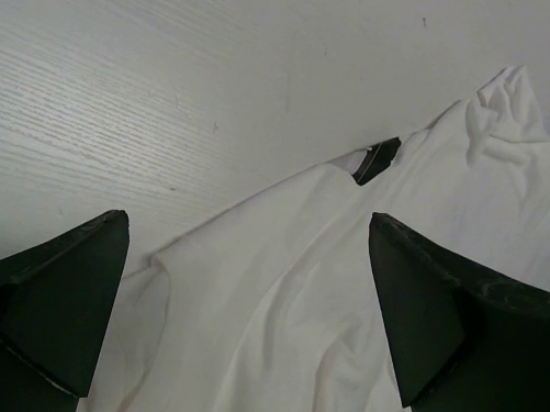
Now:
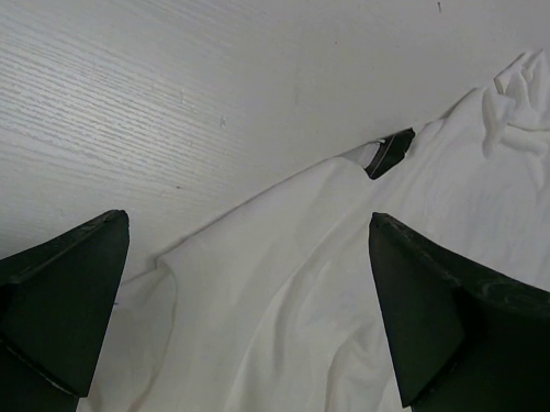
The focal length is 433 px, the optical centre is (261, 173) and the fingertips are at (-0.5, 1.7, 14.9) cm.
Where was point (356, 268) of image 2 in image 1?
[344, 271]
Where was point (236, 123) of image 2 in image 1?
[229, 128]
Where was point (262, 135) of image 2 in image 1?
[254, 140]
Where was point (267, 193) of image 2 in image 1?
[258, 196]
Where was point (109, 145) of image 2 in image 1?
[106, 147]
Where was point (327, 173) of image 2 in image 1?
[317, 178]
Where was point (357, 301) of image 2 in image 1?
[345, 303]
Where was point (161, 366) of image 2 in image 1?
[153, 363]
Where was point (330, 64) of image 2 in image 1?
[320, 74]
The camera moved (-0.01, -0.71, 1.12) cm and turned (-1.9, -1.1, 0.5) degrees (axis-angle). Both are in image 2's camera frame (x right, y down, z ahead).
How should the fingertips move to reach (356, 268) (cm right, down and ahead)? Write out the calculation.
Match in image 1: (344, 271)
Lens distortion: small
Without the rotation = (344, 271) rotated by (1.9, 1.1, -0.5) degrees = (353, 256)
Parallax in y = 256 - 268 = -12 px
Pixels from centre = 256 - 173 = 83 px
Depth = (focal length * move down - pixels from centre * move ahead) / parallax = (433 * (-0.71) - 83 * 1.12) / (-12) = (-307.43 - 92.96) / (-12) = -400.39 / (-12) = 33.4 cm
Right of the camera = (x - centre x) * depth / focal length = (356 - 261) * 33.4 / 433 = 7.3 cm
Down from the camera = (y - centre y) * depth / focal length = (268 - 173) * 33.4 / 433 = 7.3 cm
Offset = (right, down, depth) - fingertips = (7.3, 7.3, 33.4) - (-0.5, 1.7, 14.9) = (7.8, 5.6, 18.5) cm
Is that point where the fingertips would close? no
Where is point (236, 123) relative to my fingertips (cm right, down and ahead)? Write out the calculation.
Match in image 1: (229, 128)
Lens distortion: small
Without the rotation = (229, 128) rotated by (1.9, 1.1, -0.5) degrees = (237, 114)
Parallax in y = 114 - 123 = -9 px, too small to triangulate
Depth by eye ~ 28.7 cm
Right of the camera = (x - centre x) * depth / focal length = (236 - 261) * 28.7 / 433 = -1.7 cm
Down from the camera = (y - centre y) * depth / focal length = (123 - 173) * 28.7 / 433 = -3.3 cm
Offset = (right, down, depth) - fingertips = (-1.7, -3.3, 28.7) - (-0.5, 1.7, 14.9) = (-1.2, -5.0, 13.8) cm
Is that point where the fingertips would close? no
